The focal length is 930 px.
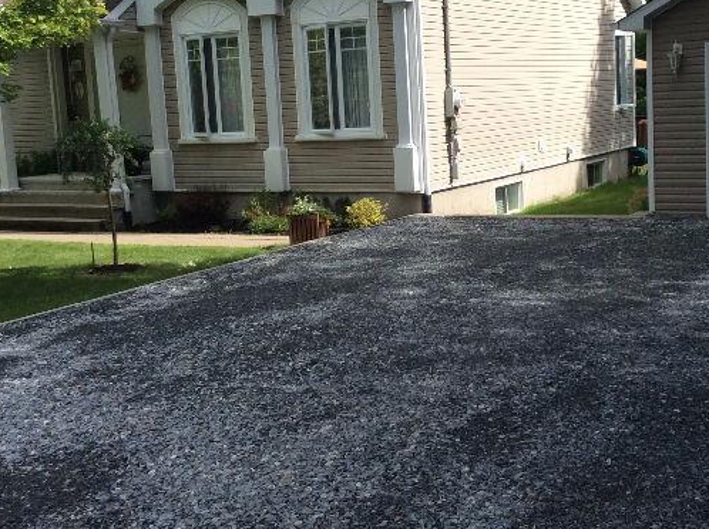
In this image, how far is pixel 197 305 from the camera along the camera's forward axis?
956cm

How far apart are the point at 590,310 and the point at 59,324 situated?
498cm

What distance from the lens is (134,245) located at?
1429 centimetres

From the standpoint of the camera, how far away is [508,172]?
55.4 ft

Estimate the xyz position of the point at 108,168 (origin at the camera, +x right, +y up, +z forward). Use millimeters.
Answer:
(-3374, 1334, 12985)

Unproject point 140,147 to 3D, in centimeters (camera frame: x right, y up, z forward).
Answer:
(-402, 222, 1765)

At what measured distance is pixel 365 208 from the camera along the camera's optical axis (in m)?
14.6

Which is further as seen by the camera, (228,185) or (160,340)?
(228,185)

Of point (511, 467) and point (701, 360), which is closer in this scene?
point (511, 467)

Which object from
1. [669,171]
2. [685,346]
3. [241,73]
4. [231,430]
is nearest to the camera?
[231,430]

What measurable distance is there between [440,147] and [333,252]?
3.61 metres

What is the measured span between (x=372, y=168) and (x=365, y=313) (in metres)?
6.83

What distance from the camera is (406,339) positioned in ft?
24.8

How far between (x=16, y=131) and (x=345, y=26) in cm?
829

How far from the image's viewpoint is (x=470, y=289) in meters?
9.35

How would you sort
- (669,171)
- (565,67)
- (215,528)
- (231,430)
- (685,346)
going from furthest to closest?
1. (565,67)
2. (669,171)
3. (685,346)
4. (231,430)
5. (215,528)

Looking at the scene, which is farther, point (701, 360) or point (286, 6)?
point (286, 6)

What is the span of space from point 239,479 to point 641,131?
2110 cm

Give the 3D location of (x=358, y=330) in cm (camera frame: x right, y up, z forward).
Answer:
(3, -56, 797)

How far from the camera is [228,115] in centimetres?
1644

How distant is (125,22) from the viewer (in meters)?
16.5

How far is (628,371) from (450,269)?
437 centimetres

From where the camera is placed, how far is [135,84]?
18.6 meters
